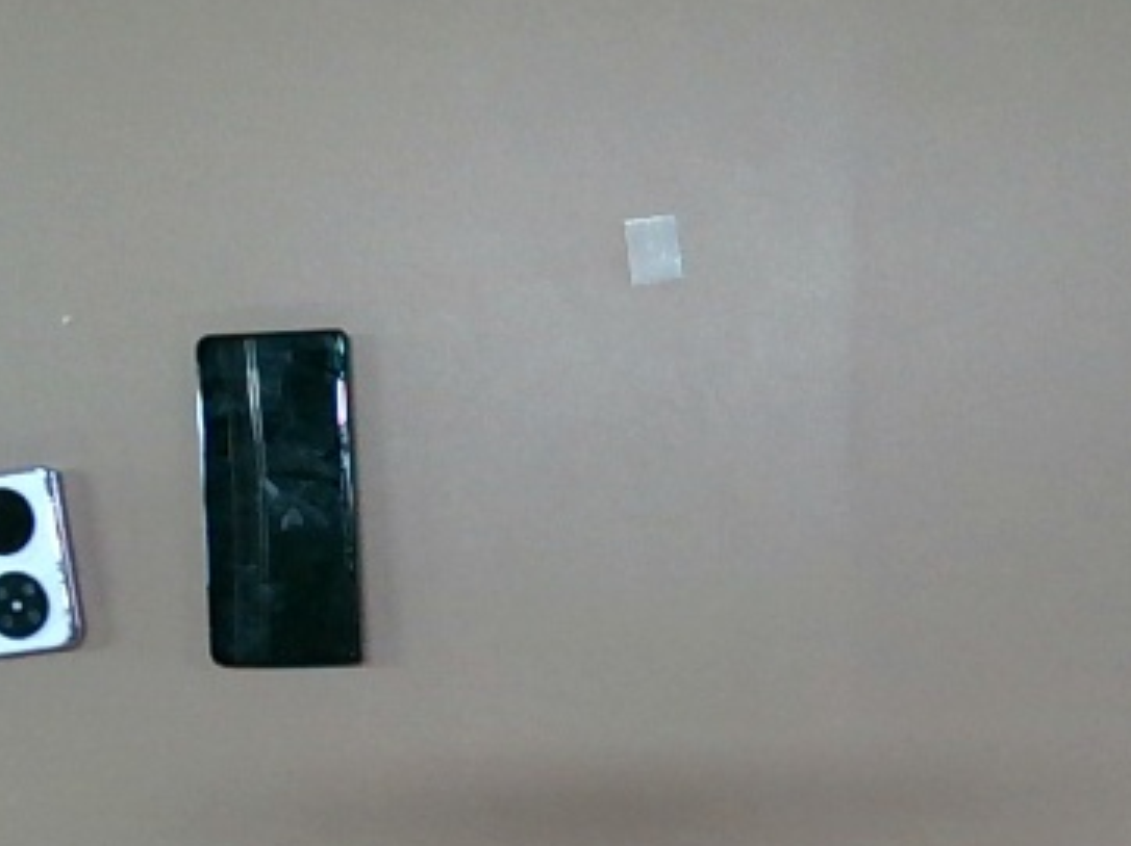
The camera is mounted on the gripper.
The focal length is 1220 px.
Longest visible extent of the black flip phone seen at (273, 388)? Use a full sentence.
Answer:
The physical length of the black flip phone seen at (273, 388) comes to roughly 157 mm.
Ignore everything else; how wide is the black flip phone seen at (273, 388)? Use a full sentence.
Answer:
The black flip phone seen at (273, 388) is roughly 72 mm across.
